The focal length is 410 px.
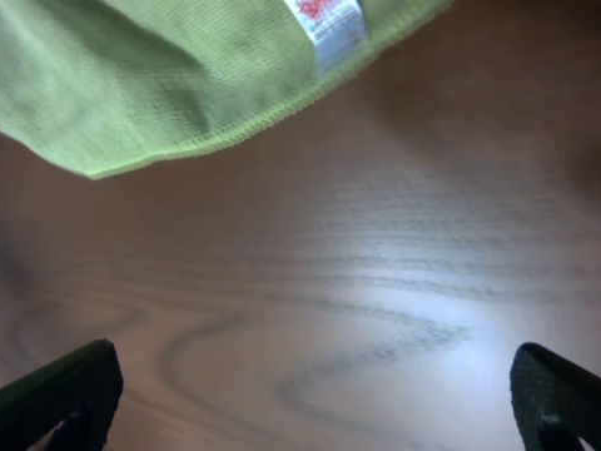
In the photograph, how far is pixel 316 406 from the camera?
201mm

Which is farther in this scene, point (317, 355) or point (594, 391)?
point (317, 355)

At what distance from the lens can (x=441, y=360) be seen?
6.19 inches

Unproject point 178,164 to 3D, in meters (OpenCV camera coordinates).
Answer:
(-0.059, -0.029, 0.197)

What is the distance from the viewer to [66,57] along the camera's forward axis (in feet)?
0.61

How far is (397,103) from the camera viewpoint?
0.446 feet

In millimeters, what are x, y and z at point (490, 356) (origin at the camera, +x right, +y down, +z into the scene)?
(69, 48, 147)

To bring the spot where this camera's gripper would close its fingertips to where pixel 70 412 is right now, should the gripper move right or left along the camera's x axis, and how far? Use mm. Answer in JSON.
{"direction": "left", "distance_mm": 48}

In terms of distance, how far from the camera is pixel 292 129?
6.27 inches

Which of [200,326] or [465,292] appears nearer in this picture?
[465,292]

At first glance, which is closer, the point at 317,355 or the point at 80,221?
the point at 317,355

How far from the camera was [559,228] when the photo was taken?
0.402ft

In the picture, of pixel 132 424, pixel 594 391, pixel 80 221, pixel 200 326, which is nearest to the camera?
pixel 594 391

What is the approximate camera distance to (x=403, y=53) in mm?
130

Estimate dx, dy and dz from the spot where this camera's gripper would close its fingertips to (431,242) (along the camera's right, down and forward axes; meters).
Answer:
(0.045, -0.028, 0.050)

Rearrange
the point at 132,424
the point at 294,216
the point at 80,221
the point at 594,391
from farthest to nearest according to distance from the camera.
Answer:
the point at 132,424
the point at 80,221
the point at 294,216
the point at 594,391

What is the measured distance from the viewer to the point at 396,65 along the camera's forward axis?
0.434ft

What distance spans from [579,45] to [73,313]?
0.33 metres

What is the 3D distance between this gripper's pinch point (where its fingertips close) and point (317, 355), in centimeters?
9.8

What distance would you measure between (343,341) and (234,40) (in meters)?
0.13

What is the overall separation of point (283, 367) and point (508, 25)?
0.17 metres

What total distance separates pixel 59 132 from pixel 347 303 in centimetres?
17.1

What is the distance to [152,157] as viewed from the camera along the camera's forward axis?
18.4 cm

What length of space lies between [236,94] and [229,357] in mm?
138

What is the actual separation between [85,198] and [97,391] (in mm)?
184

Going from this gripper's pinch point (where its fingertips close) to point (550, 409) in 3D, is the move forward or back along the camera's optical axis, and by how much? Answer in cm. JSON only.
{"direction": "back", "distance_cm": 1.8}

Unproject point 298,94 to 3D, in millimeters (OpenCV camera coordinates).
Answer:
(-1, -48, 150)
